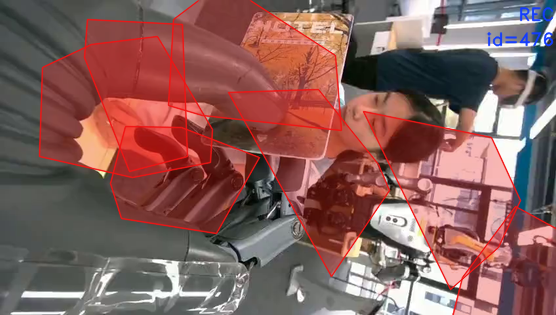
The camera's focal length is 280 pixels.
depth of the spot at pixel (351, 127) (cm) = 67.8
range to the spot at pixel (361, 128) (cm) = 66.2
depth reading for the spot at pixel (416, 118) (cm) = 60.8
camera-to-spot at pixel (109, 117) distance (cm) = 54.4
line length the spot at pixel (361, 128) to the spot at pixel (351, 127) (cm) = 2.6
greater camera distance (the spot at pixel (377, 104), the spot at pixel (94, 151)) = spot at pixel (377, 104)
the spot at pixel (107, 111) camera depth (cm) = 54.3
